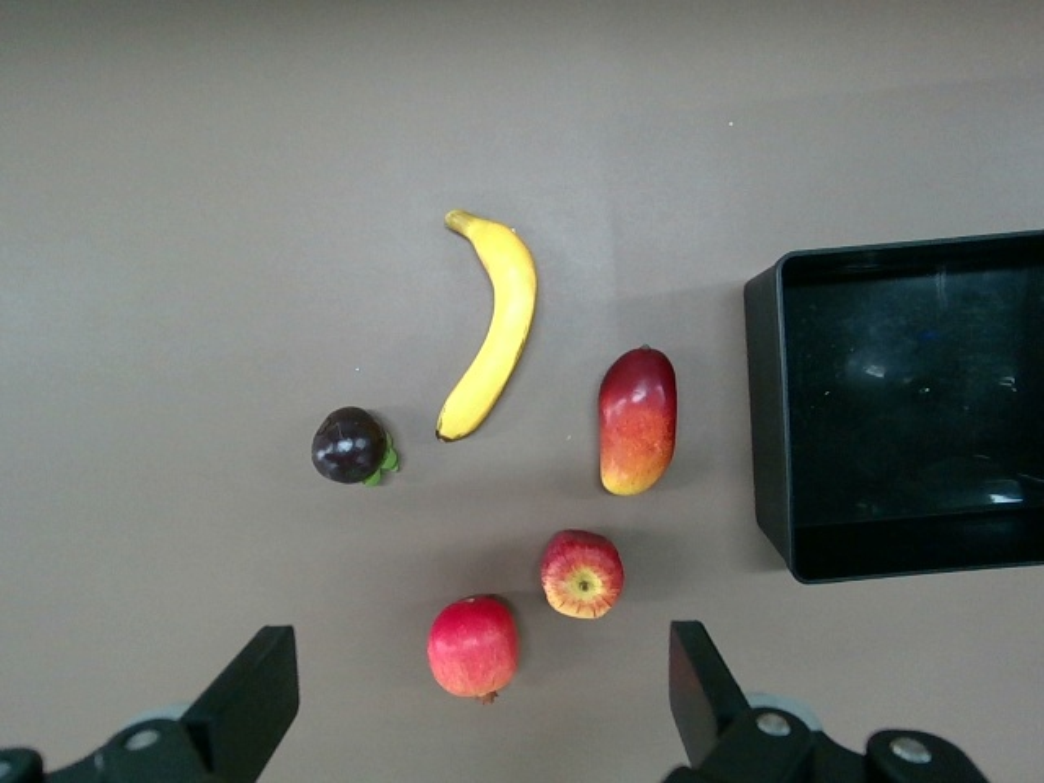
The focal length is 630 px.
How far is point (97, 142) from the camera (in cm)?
53.0
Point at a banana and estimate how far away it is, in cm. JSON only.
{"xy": [495, 328], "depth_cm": 50.7}
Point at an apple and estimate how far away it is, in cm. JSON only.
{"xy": [583, 573], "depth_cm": 49.9}
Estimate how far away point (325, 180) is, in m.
0.53
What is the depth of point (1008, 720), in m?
0.57
